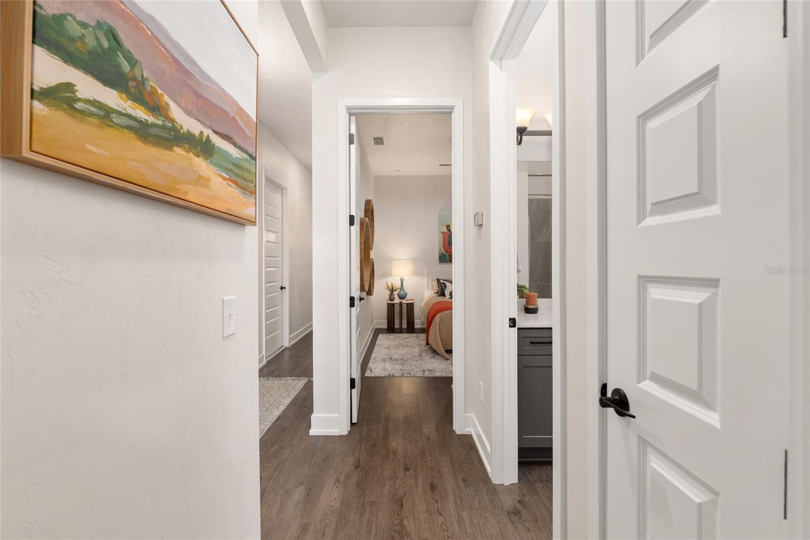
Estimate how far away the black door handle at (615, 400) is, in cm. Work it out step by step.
Edge pixels: (599, 399), (635, 416)
Physical size ≈ 9.1 cm
Apparent size = √((635 - 599)² + (416 - 399)²) = 40 px
Focal length ≈ 340 px
Depth = focal length × physical size / apparent size = 340 × 9.1 / 40 = 77.3 cm
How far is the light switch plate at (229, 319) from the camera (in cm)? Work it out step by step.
Edge pixels: (229, 296), (229, 336)
Physical size ≈ 11.9 cm
Apparent size = 336 - 296 = 40 px
Depth = focal length × physical size / apparent size = 340 × 11.9 / 40 = 101.2 cm
